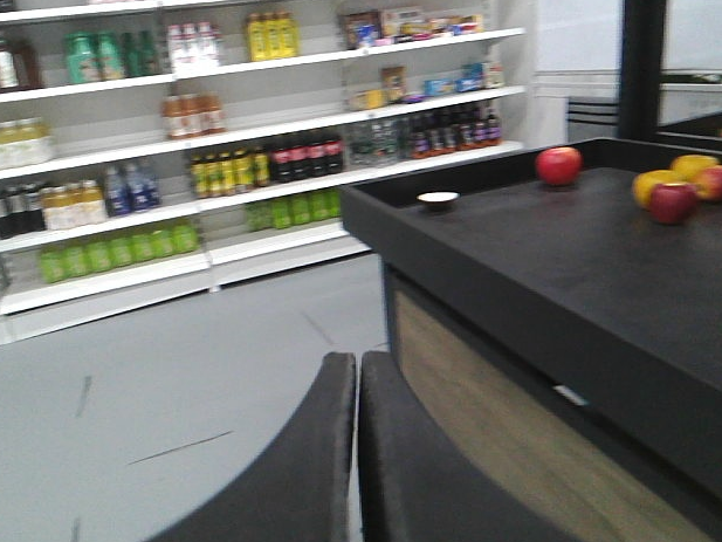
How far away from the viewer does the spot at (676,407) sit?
519 millimetres from the camera.
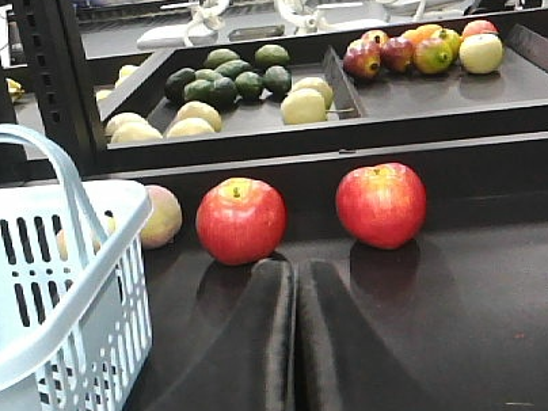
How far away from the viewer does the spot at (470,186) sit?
814 millimetres from the camera.
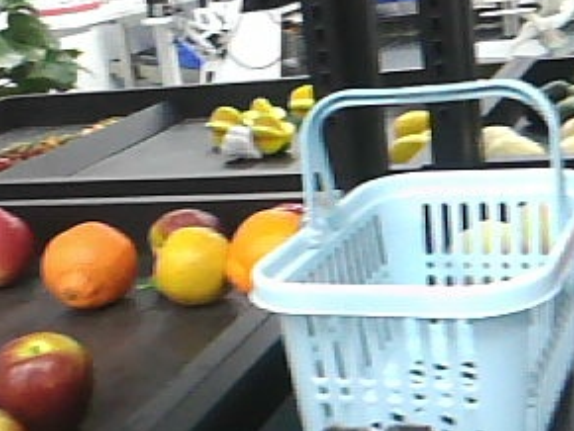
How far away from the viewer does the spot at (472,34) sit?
1070 millimetres from the camera.
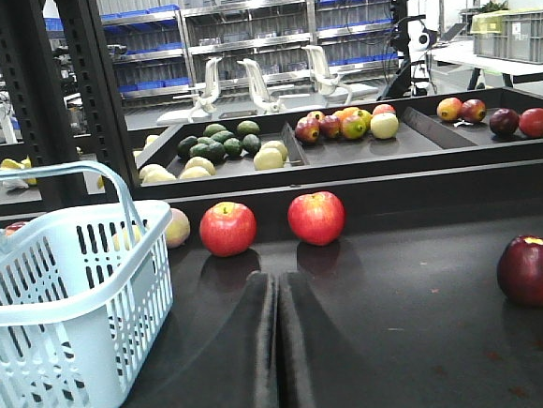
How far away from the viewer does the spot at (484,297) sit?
601 millimetres from the camera.
